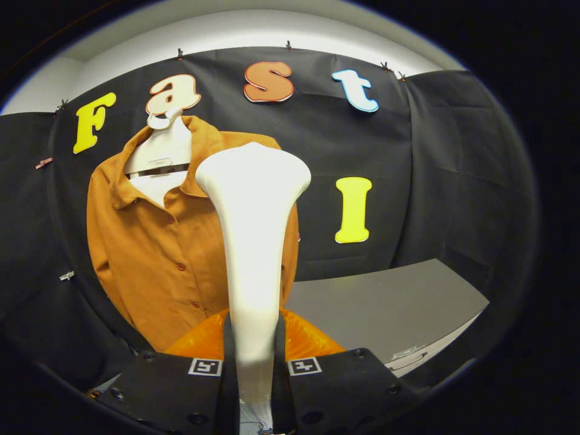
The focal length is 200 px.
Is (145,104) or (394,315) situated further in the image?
(145,104)

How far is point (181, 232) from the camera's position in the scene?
0.922 feet

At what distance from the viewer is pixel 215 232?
0.965 feet

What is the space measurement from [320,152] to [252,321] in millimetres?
719

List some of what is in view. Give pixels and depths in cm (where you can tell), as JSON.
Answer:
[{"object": "white hanger", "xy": [162, 151]}, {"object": "grey table", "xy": [385, 302], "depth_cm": 36.8}, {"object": "garment steamer", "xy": [252, 241], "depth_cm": 11.6}, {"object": "brown shirt", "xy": [149, 248], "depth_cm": 27.7}]

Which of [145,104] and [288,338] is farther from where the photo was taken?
[145,104]

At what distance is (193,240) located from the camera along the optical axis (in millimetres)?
288

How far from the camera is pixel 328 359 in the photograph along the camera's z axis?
64mm

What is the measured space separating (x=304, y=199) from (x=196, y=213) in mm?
520

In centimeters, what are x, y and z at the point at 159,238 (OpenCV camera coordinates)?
(-21.4, 4.0, 27.5)

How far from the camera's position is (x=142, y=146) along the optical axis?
25.9 centimetres

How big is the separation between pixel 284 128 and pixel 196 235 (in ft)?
1.867

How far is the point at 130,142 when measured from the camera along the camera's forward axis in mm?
234

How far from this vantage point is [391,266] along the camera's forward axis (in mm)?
984

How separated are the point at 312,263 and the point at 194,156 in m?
0.722

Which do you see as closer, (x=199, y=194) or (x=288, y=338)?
(x=288, y=338)

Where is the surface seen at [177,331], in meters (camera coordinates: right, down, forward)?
(-0.235, 0.292, 0.313)

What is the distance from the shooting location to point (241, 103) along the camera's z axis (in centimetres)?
59.7
